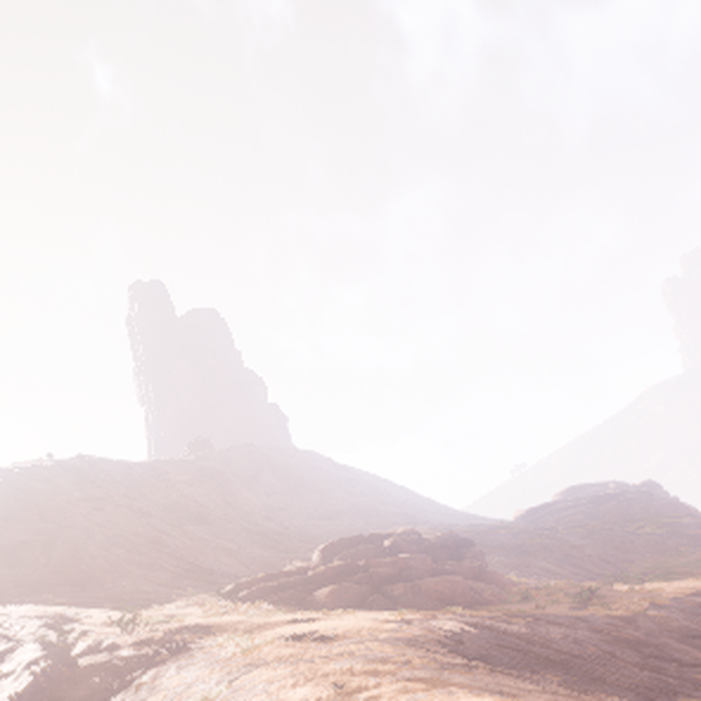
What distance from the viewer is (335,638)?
1964 cm

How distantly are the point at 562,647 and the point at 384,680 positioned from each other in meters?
8.23

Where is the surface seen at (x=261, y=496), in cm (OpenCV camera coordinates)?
(-852, 1414, 7043)

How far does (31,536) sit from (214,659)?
22513mm

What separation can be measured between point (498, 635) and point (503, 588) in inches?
611

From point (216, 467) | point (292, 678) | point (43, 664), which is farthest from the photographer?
point (216, 467)

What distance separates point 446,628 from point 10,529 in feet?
88.9

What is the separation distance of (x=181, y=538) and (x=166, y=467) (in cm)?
1964

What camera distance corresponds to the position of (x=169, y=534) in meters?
45.9

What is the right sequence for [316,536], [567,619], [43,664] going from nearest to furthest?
1. [43,664]
2. [567,619]
3. [316,536]

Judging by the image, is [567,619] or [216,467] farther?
[216,467]

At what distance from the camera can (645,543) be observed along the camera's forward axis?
5791cm

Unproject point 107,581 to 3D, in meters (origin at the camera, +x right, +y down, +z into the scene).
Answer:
(-11.54, 11.12, 33.58)

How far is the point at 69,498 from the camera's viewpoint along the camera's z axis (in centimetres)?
4357

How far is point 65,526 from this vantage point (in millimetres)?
39704

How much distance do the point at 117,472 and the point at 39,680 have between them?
3972 cm

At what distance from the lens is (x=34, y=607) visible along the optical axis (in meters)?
29.3

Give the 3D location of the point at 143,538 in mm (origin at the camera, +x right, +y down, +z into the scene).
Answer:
(-12010, 11069, 41612)

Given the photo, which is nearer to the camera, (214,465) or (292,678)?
(292,678)

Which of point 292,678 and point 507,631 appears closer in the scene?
point 292,678

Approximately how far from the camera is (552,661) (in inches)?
789

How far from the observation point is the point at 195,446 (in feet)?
255

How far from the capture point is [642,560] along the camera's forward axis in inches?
2189
